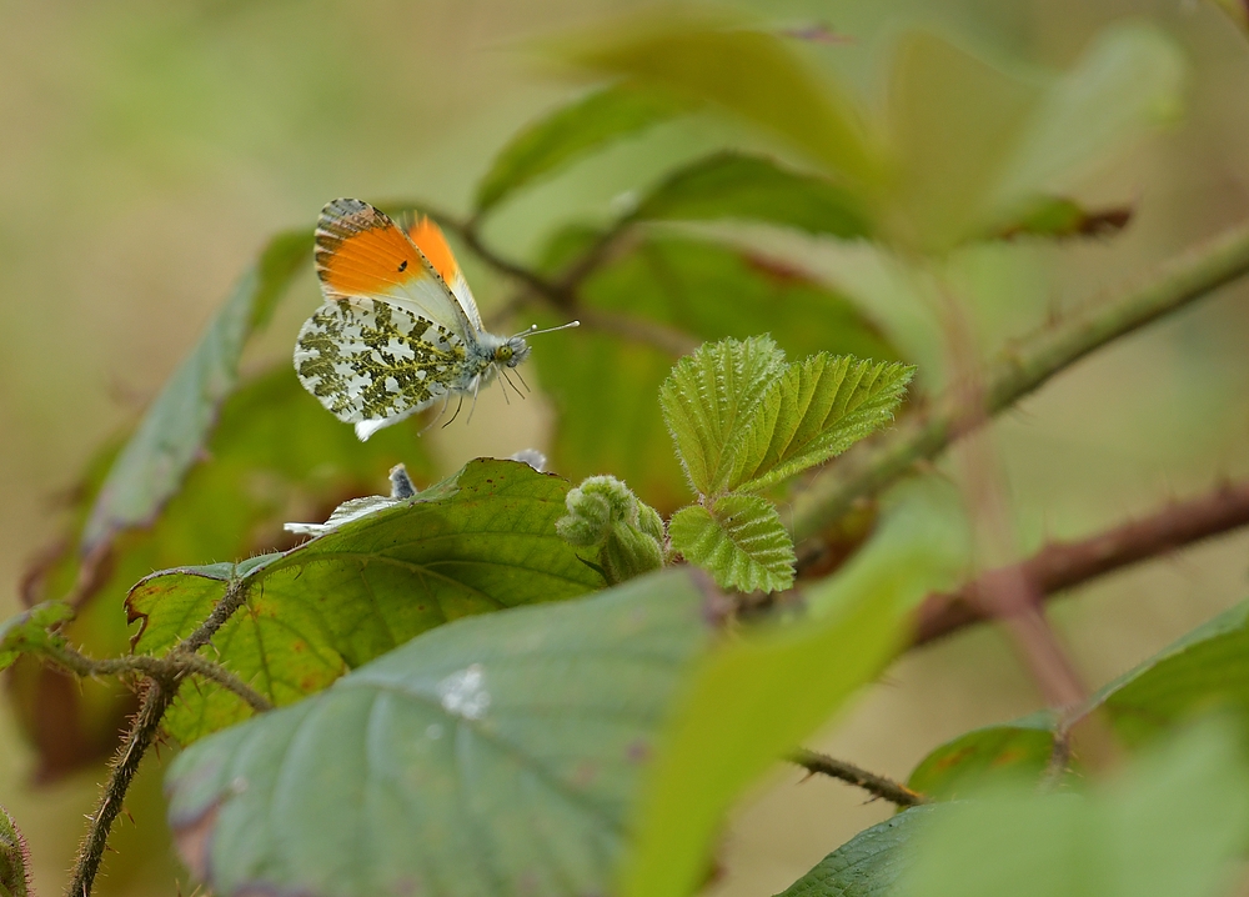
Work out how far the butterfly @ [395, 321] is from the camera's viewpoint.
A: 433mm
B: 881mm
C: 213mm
C: 213mm
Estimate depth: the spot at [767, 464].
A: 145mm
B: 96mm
A: 145mm
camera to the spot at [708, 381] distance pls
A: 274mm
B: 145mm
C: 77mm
B: 145mm
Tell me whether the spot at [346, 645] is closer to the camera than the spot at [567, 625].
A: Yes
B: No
B: No
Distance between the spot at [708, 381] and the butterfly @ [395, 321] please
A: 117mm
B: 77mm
B: 77mm
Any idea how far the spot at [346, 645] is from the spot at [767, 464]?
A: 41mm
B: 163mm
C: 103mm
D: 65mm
A: 41mm
